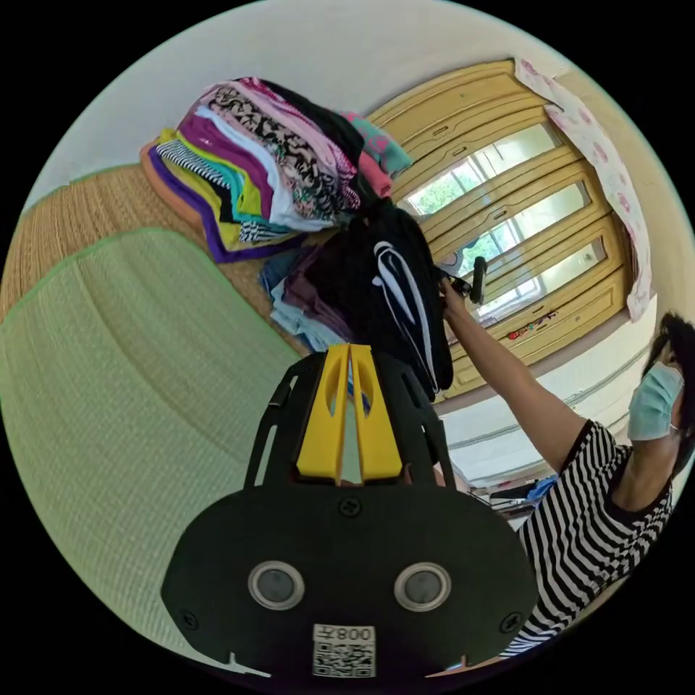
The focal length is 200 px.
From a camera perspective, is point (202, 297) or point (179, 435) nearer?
point (179, 435)

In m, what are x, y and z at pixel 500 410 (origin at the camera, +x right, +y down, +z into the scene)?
(1.441, 0.530, 1.592)

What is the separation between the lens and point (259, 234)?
13.74 inches

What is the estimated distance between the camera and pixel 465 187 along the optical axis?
78.1cm

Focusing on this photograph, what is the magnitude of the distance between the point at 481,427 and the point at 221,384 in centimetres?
230.7

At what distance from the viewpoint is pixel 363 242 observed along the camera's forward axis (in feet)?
0.993

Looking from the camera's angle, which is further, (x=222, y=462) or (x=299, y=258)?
(x=299, y=258)

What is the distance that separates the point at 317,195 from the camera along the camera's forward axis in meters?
0.310

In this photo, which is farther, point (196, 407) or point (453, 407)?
point (453, 407)

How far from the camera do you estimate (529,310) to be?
1.063 m

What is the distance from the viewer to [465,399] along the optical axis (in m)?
1.639

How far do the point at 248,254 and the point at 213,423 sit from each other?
0.369 metres

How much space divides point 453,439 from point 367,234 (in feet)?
7.859

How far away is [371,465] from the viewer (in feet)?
0.212

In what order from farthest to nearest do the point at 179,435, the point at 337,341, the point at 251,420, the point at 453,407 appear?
the point at 453,407, the point at 337,341, the point at 251,420, the point at 179,435

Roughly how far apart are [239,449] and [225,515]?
0.271 m

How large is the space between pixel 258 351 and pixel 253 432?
0.147 meters

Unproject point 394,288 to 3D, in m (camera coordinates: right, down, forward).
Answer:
(0.075, -0.111, 0.323)

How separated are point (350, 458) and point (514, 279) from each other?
1.420 meters

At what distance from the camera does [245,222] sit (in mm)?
308

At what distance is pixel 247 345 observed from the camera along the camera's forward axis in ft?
1.133

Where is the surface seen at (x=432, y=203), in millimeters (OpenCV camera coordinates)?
(469, -858, 911)

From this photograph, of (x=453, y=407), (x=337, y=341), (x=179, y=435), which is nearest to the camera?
(x=179, y=435)
